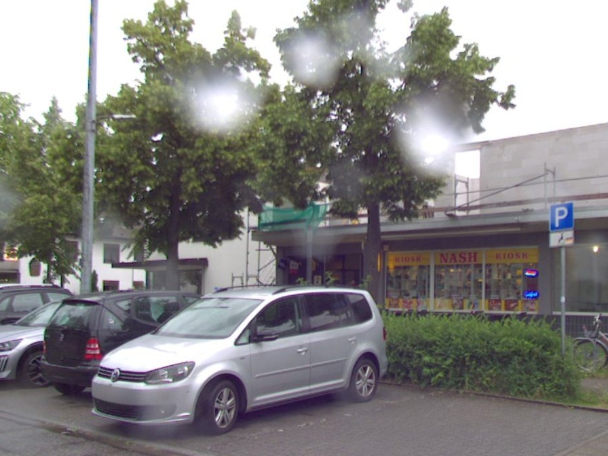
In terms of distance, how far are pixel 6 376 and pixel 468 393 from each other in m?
7.27

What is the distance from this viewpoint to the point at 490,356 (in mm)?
10138

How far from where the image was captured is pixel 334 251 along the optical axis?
2662 cm

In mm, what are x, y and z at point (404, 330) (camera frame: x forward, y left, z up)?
(11233, -1710, -1679)

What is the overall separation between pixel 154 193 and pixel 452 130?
10368mm

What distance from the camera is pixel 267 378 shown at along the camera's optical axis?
8.04 metres

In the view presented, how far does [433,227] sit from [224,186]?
7713 mm

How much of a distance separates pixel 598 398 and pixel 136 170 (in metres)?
14.9

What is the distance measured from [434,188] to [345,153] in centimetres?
309

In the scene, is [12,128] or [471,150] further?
[12,128]

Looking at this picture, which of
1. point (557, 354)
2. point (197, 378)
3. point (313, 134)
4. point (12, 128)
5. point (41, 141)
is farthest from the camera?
point (12, 128)

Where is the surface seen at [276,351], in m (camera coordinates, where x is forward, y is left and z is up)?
(8.14, 0.33, -1.45)

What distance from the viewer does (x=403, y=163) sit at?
15.5 meters

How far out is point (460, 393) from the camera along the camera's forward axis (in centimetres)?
1005

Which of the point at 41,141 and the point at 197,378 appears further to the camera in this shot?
the point at 41,141

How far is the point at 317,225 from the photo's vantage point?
25.4 meters

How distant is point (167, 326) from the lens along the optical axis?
29.7 feet

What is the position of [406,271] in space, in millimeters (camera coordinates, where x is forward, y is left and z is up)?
(24491, -3773, -1535)

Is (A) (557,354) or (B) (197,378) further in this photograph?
(A) (557,354)

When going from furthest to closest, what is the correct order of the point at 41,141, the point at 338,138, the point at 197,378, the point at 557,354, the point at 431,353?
the point at 41,141, the point at 338,138, the point at 431,353, the point at 557,354, the point at 197,378

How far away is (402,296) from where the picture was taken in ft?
80.6

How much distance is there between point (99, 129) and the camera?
811 inches

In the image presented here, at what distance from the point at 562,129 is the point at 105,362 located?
54.6ft
